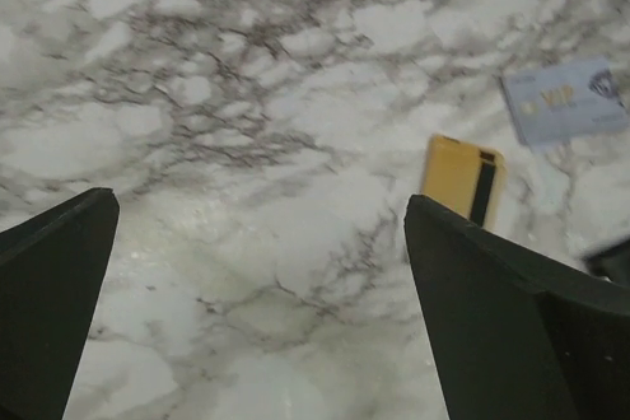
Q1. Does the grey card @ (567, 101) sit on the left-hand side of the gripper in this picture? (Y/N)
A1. N

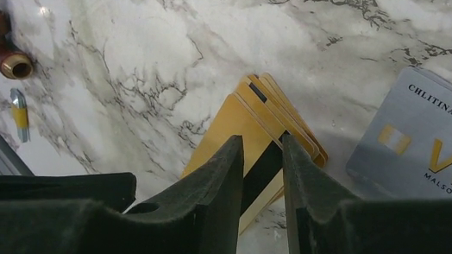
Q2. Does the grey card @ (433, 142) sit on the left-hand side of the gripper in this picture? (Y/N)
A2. N

